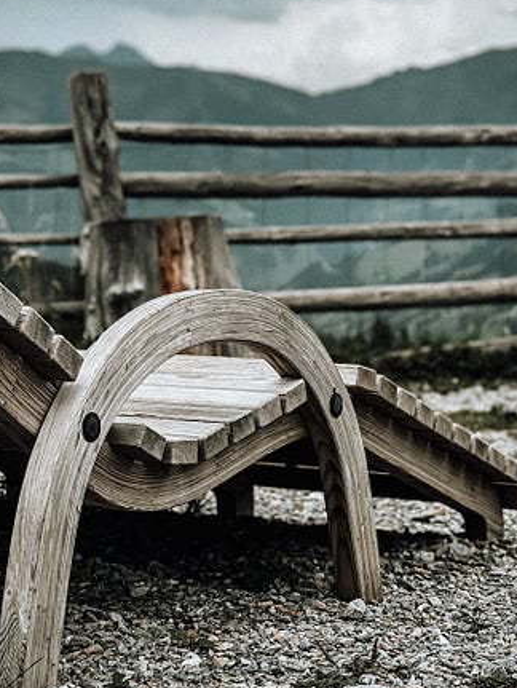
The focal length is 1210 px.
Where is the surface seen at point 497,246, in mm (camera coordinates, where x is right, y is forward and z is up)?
(1753, 8892, 716)

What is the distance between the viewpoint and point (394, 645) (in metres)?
2.82

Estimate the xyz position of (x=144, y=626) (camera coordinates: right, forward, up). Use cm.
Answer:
(-27, 289, -67)

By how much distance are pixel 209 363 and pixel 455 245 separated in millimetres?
5291

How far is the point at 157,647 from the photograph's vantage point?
108 inches

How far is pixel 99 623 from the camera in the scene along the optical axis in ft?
9.46

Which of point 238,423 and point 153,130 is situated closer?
point 238,423

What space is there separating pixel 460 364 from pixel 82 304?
2.38m

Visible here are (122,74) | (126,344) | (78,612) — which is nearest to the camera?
(126,344)

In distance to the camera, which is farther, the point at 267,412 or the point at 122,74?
the point at 122,74

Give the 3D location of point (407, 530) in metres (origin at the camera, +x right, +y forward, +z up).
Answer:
(0.49, 3.99, -0.61)

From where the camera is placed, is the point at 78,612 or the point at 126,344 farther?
the point at 78,612

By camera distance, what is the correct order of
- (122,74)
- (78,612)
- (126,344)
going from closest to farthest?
(126,344) < (78,612) < (122,74)

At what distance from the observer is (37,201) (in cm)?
763

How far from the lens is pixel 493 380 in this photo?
7542 millimetres

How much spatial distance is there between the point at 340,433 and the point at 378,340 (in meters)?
4.60

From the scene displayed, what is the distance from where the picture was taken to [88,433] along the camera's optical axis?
2383 mm

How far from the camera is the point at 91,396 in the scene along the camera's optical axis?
7.81ft

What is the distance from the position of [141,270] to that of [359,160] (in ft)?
10.6

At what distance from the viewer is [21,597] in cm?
230

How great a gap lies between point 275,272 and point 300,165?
0.92 meters

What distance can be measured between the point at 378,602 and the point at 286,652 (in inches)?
19.4

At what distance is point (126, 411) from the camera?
2969 mm
